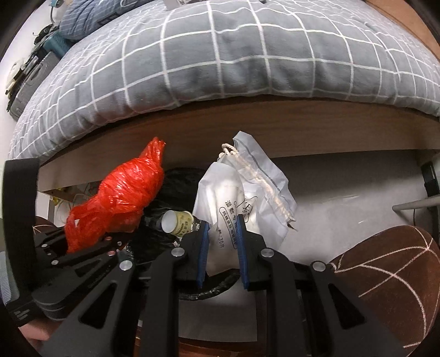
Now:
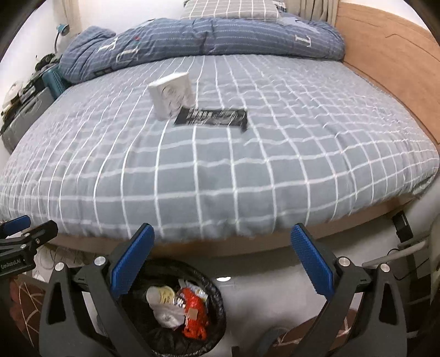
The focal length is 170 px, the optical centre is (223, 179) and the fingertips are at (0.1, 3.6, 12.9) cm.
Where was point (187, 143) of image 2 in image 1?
[201, 5]
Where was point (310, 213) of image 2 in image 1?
[354, 70]
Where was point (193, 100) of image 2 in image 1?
out of view
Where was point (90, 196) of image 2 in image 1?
[88, 76]
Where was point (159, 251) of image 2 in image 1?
[173, 154]
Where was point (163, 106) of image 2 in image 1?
[175, 1]
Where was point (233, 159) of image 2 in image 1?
[255, 9]
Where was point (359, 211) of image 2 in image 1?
[403, 101]
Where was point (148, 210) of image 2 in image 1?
[151, 56]
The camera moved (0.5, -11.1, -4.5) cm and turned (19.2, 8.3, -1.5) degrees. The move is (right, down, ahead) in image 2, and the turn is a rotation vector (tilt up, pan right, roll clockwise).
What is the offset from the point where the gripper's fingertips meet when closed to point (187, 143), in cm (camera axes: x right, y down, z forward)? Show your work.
Match in image 1: (201, 5)
Lens distortion: too large to triangulate
Depth: about 22.2 cm
Right of the camera: about -4.9 cm
Down from the camera: about -4.8 cm
Offset = (right, down, depth) - fingertips = (-4.9, -4.8, 22.2) - (0.1, 3.6, 12.9) = (-5.0, -8.4, 9.3) cm
Would the fingertips close on that exact spot? no
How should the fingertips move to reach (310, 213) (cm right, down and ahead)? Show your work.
Match in image 1: (354, 70)
Lens distortion: too large to triangulate
Depth: about 20.3 cm
Right of the camera: about 11.5 cm
Down from the camera: about 4.6 cm
Offset = (right, down, depth) - fingertips = (11.5, 4.6, 20.3) - (0.1, 3.6, 12.9) = (11.4, 1.0, 7.4) cm
Would the fingertips close on that exact spot? no
